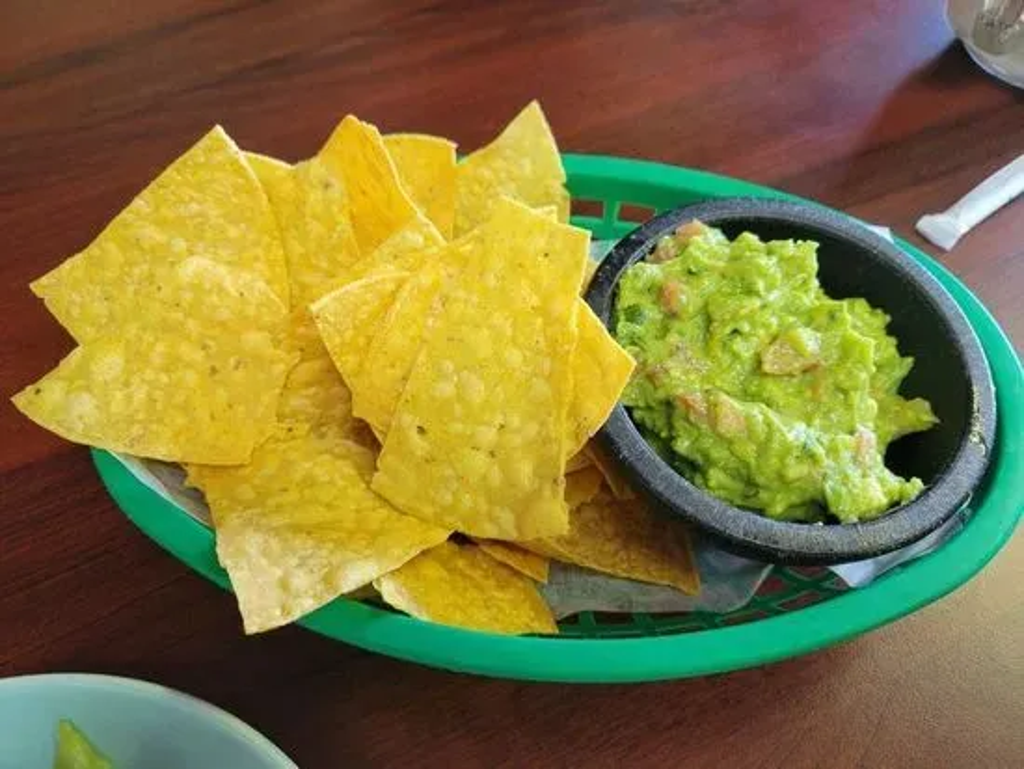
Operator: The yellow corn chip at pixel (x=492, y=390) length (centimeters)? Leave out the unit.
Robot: 8.1
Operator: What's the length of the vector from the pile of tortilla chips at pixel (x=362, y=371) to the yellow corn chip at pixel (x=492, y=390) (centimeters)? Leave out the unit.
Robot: 3.4
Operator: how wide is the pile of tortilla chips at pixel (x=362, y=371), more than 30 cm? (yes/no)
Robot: No.
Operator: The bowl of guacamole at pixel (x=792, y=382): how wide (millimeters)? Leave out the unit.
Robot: 111
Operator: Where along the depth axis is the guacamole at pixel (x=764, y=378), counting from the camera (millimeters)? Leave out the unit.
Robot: 416
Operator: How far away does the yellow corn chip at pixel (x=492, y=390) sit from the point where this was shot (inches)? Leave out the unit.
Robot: 16.3
